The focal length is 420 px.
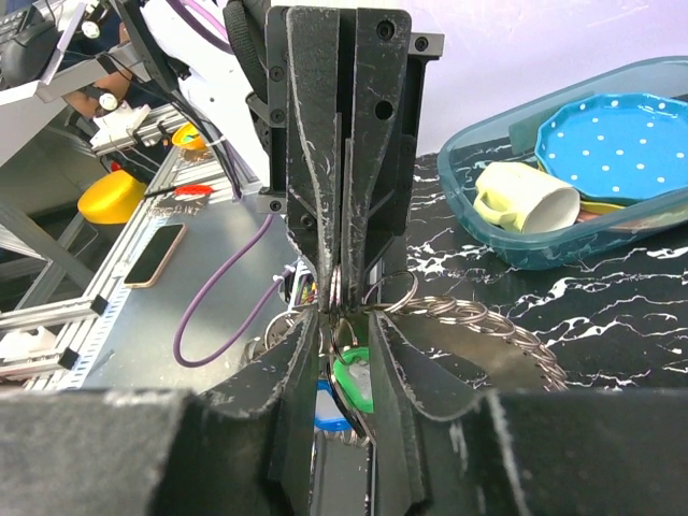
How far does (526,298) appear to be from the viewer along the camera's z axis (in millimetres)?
482

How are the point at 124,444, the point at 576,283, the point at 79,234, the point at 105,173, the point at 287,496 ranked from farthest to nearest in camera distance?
the point at 105,173 > the point at 79,234 > the point at 576,283 > the point at 287,496 > the point at 124,444

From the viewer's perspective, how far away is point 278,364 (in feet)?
0.306

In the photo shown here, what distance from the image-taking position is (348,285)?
0.159 meters

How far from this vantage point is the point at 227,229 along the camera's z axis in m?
0.781

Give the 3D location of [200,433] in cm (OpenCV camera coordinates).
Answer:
(-1.5, 1.7, 4.3)

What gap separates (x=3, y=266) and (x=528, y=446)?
9.887 feet

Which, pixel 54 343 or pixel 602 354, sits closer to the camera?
pixel 602 354

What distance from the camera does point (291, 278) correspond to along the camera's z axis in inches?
24.98

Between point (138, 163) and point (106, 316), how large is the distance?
0.858m

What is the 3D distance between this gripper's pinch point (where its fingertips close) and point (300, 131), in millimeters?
70

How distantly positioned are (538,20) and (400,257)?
40.3 cm

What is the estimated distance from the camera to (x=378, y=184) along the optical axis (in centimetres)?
16.7

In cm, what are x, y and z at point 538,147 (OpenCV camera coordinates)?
(24.9, -15.0, 54.8)

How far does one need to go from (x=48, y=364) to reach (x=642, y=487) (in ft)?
2.692

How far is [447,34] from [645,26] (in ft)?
0.922

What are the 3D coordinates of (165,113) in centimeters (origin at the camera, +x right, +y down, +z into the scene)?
(-55.1, -44.9, 125.8)

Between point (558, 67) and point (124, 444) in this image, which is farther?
point (558, 67)

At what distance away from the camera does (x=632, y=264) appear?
0.465 metres

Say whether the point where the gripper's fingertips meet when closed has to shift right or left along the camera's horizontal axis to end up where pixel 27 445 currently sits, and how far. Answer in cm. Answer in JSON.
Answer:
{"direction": "left", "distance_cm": 2.3}

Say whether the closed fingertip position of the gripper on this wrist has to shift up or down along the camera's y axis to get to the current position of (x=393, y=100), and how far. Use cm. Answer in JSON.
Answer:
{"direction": "up", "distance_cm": 7.9}

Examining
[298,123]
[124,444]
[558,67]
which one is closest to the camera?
[124,444]

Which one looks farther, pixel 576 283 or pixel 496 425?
pixel 576 283

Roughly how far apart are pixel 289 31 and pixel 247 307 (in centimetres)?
51.4

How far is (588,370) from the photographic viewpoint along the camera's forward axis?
1.338 feet

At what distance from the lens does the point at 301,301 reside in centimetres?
59.8

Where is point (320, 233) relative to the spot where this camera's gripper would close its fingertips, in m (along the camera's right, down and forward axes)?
(-0.009, -0.030, 0.010)
